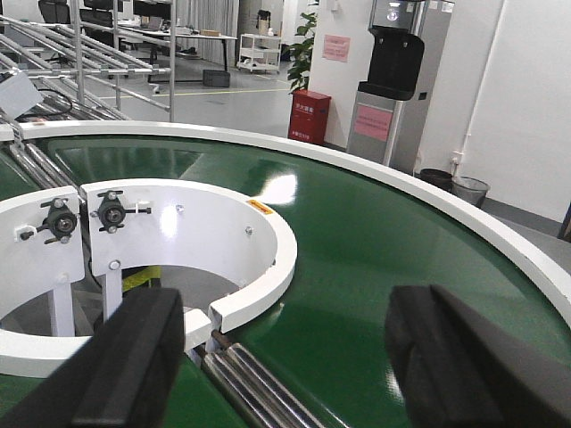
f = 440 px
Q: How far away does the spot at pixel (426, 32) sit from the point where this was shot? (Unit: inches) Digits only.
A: 109.3
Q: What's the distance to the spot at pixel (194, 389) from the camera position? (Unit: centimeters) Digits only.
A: 57.1
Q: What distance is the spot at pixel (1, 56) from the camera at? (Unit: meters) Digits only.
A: 2.060
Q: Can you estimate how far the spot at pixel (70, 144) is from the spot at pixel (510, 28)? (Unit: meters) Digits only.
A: 2.626
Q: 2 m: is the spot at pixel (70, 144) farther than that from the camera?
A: no
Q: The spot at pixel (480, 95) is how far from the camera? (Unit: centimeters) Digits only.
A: 291.9
